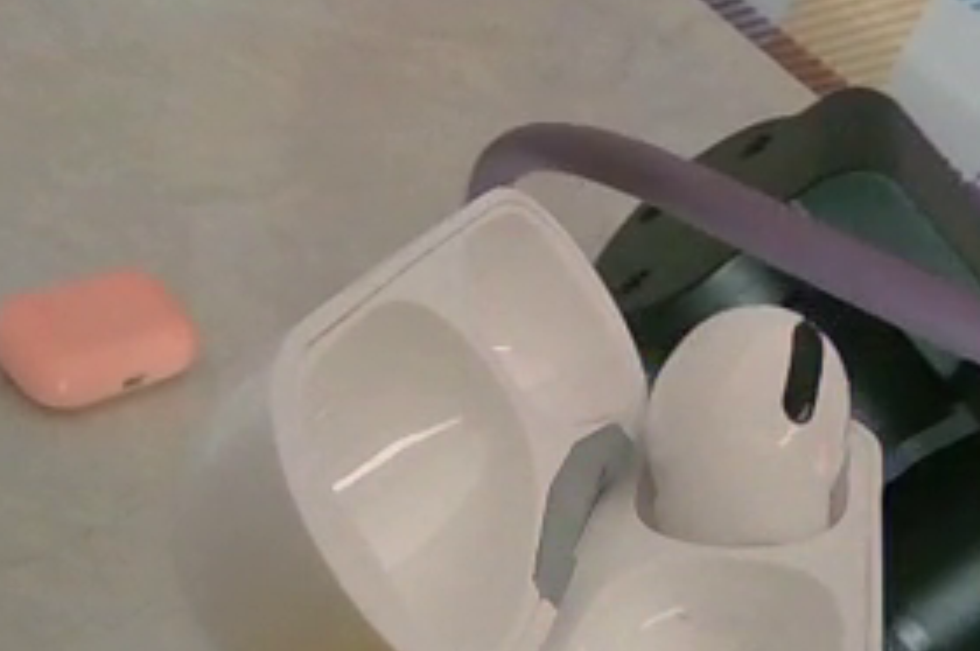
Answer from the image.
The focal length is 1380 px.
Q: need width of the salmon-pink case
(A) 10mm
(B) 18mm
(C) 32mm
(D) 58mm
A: D
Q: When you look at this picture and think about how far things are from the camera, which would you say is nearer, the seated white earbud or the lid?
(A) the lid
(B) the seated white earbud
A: A
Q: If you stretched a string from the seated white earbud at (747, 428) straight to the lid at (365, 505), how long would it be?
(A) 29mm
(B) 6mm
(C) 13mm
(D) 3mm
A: A
